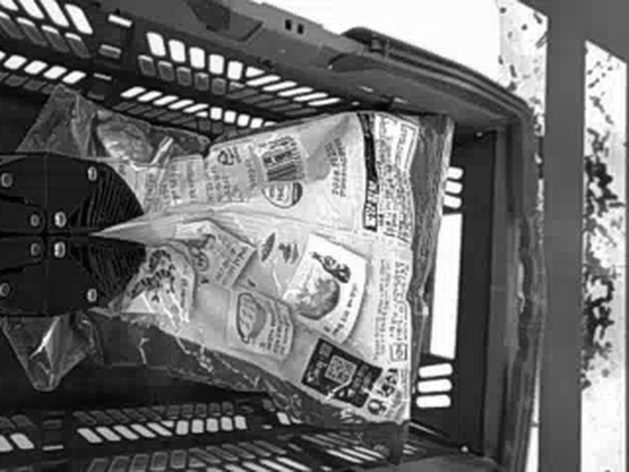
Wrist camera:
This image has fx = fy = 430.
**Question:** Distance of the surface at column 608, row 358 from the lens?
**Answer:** The surface at column 608, row 358 sits 217 centimeters from the camera.

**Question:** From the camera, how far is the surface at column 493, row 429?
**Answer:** Along the camera's viewing axis, the surface at column 493, row 429 is 23 centimeters out.

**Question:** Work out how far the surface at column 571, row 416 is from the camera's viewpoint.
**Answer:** The surface at column 571, row 416 sits 199 centimeters from the camera.

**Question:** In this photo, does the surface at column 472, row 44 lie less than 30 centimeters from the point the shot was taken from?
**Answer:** No

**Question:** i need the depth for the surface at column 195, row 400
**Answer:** The z-distance from the camera to the surface at column 195, row 400 is 29 centimeters.

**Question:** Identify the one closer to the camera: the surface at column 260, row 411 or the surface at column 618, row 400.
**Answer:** Of the surface at column 260, row 411 and the surface at column 618, row 400, the shallower in depth is the surface at column 260, row 411.

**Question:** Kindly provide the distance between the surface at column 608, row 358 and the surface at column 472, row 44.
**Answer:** The real-world distance between the surface at column 608, row 358 and the surface at column 472, row 44 is approximately 225 centimeters.

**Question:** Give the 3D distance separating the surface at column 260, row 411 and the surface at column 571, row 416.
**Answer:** From the surface at column 260, row 411 to the surface at column 571, row 416 it is 217 centimeters.

